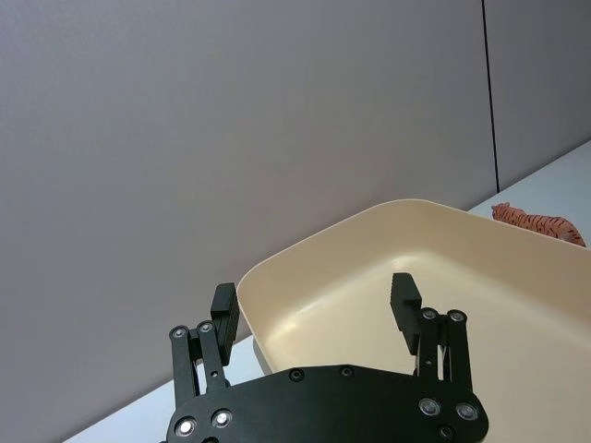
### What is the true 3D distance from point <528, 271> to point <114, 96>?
42.7 cm

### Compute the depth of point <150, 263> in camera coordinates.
36.0 cm

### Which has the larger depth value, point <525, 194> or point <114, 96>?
Point <525, 194>

